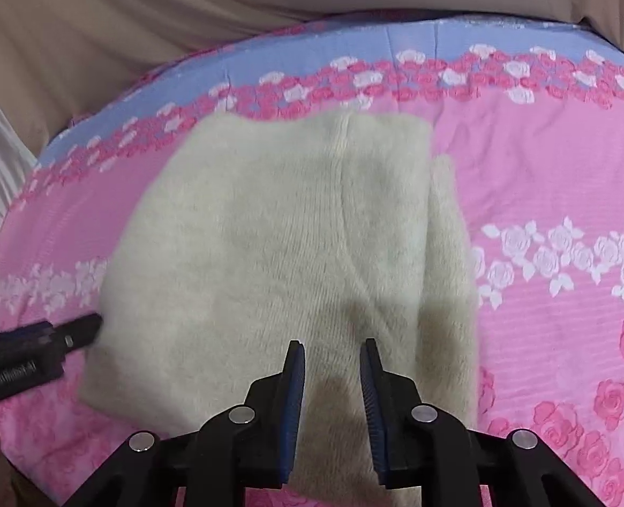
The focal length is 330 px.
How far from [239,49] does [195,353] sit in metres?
0.588

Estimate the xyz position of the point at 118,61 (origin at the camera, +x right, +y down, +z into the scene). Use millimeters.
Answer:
(-447, -437, 565)

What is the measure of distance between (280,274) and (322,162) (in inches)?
3.05

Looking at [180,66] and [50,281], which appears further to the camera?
[180,66]

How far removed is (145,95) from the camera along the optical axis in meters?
0.537

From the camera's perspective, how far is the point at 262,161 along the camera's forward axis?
8.98 inches

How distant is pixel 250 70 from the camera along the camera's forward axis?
449mm

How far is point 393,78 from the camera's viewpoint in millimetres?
347

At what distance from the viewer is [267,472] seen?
0.062 meters

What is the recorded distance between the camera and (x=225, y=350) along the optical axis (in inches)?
6.58

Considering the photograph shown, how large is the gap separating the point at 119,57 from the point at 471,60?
0.702 meters

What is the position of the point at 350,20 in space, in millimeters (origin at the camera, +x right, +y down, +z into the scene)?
(61, -426, 492)

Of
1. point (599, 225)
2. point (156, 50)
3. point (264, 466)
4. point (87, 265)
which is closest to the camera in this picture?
point (264, 466)

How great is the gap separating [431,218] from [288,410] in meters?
0.141

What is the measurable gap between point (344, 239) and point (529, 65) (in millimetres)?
371

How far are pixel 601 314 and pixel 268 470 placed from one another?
0.229m

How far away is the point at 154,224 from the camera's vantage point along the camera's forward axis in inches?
8.23

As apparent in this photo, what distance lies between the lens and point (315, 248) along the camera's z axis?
178 mm

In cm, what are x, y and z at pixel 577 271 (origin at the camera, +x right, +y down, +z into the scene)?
(18.7, 1.1, 17.8)

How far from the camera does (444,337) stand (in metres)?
0.151

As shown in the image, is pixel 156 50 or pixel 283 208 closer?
pixel 283 208

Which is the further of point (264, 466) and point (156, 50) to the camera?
point (156, 50)

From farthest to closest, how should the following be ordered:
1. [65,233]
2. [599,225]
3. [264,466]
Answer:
[65,233], [599,225], [264,466]
